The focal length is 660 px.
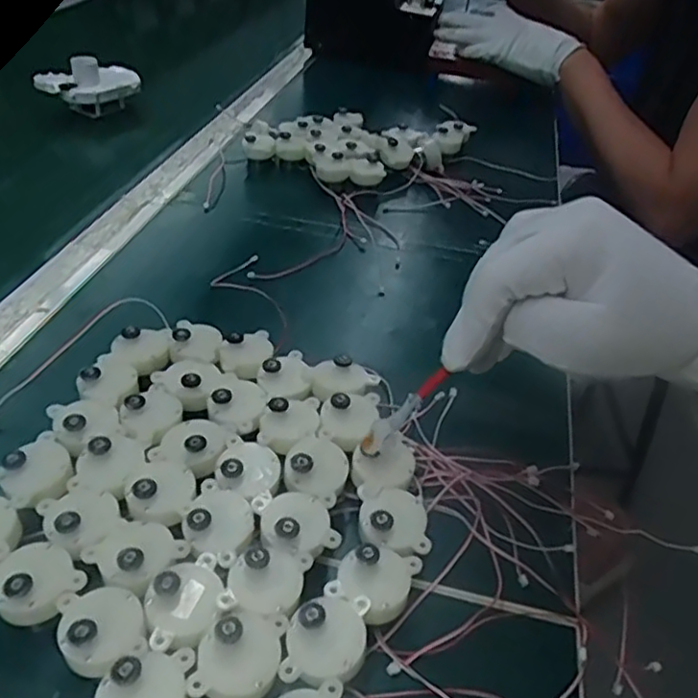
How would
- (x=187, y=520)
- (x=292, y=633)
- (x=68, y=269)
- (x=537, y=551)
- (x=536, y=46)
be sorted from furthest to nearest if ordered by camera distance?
(x=536, y=46) → (x=68, y=269) → (x=537, y=551) → (x=187, y=520) → (x=292, y=633)

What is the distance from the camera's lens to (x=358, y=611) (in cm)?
27.5

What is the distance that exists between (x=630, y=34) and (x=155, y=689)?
1.022 meters

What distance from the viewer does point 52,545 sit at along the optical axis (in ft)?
0.953

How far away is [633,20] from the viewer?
35.11 inches

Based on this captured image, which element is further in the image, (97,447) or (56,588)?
(97,447)

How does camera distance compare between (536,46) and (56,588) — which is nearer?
(56,588)

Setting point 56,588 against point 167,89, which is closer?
point 56,588

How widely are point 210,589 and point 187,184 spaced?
0.417 meters

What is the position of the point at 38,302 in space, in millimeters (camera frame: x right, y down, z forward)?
(-214, -32, 456)

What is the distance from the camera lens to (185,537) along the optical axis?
29.8 centimetres

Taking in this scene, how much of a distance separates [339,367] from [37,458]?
165 mm

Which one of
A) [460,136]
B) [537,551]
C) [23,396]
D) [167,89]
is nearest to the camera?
[537,551]

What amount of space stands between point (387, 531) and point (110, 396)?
16.8cm

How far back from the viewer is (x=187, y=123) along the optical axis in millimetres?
1382

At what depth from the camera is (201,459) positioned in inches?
12.97

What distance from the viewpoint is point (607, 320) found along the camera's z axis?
26.1 cm

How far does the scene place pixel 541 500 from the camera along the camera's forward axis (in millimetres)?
351

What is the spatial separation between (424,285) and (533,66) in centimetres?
41.6

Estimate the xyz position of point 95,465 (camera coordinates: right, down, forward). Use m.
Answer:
(-0.124, 0.057, 0.324)

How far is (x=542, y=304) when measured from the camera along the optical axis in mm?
276

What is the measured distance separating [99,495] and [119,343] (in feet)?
0.360

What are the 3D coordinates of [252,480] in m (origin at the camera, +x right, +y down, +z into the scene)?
(-0.047, 0.064, 0.323)
